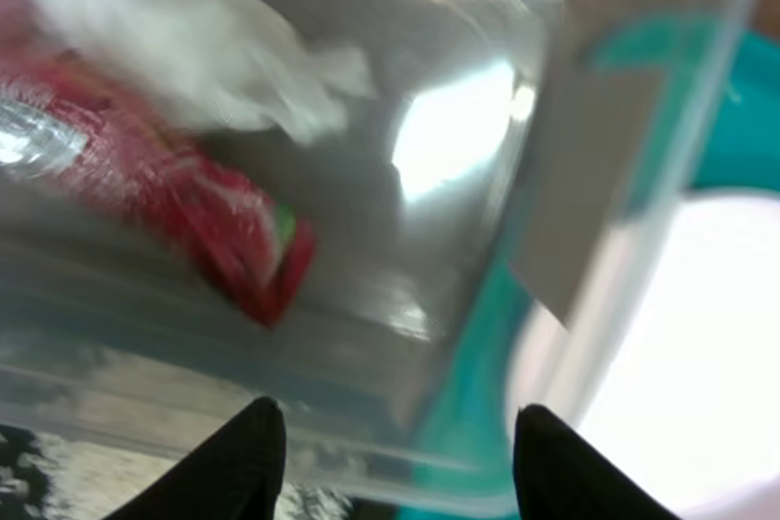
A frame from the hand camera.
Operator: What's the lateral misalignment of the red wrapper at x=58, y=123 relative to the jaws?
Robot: 0.127 meters left
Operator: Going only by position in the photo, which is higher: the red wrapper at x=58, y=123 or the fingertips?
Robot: the red wrapper at x=58, y=123
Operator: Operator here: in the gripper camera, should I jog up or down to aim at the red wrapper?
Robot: up
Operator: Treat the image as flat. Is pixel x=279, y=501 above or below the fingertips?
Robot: below
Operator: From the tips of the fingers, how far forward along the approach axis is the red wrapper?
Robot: roughly 0.122 meters
